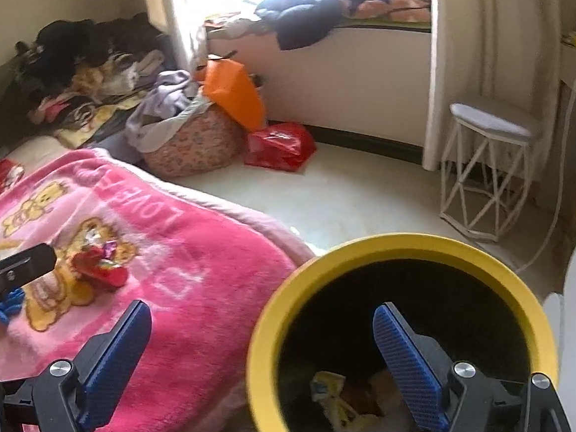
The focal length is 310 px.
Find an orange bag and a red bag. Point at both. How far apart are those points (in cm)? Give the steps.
Orange bag: pixel (230, 87), depth ≈ 142.2 cm
Red bag: pixel (285, 145), depth ≈ 147.7 cm
Difference across the image ≈ 40.6 cm
Depth difference = 147.7 - 142.2 = 5.5 cm
Straight-line distance = √(difference across the image² + depth difference²) = √(40.6² + 5.5²) = 41.0 cm
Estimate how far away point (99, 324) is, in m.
0.297
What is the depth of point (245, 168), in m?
1.570
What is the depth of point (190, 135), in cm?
145.6
